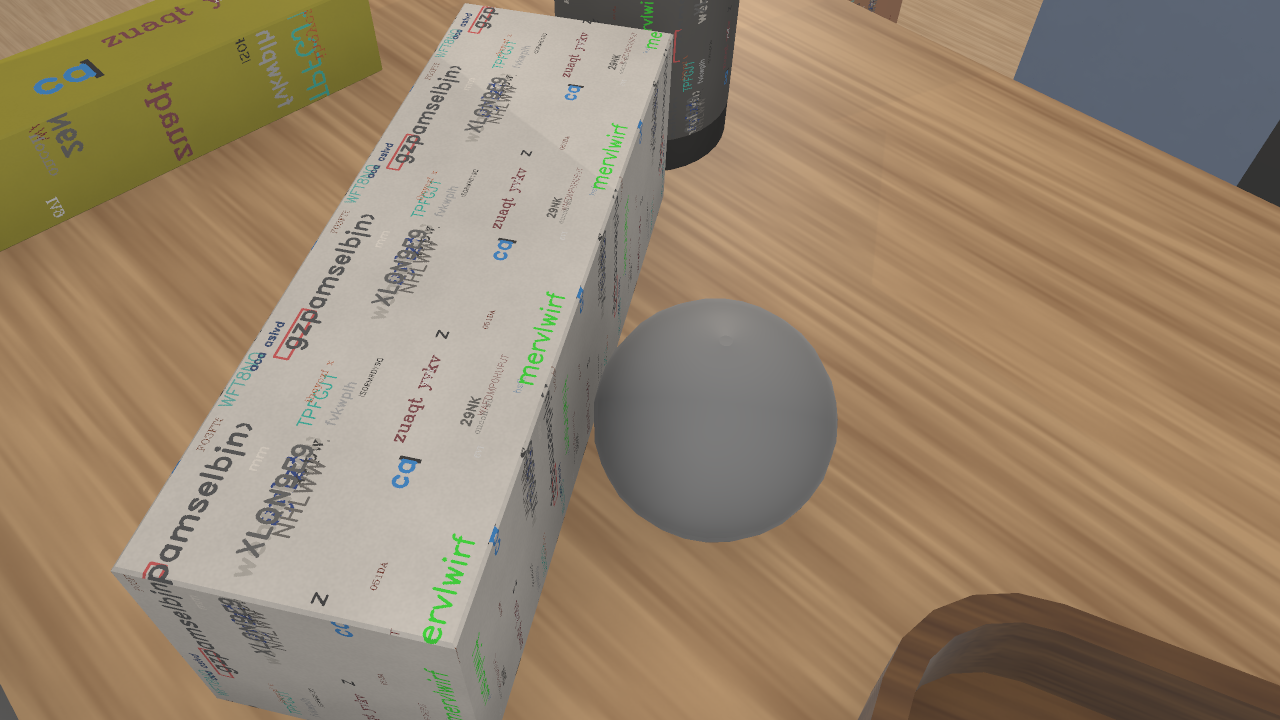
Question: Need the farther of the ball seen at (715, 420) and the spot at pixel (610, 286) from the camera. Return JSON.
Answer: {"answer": "spot at pixel (610, 286)"}

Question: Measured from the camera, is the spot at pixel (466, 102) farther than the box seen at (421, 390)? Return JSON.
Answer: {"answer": true}

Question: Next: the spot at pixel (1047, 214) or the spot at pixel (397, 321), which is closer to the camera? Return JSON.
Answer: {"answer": "spot at pixel (397, 321)"}

